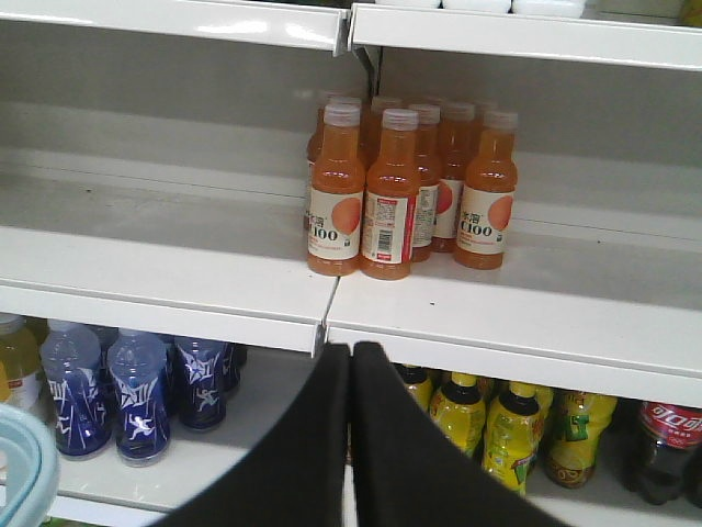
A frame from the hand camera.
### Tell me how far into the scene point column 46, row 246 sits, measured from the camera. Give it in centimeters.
66.7 centimeters

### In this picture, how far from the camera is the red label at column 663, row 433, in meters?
0.702 meters

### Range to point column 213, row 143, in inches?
33.8 inches

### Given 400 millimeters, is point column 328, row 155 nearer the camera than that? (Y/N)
N

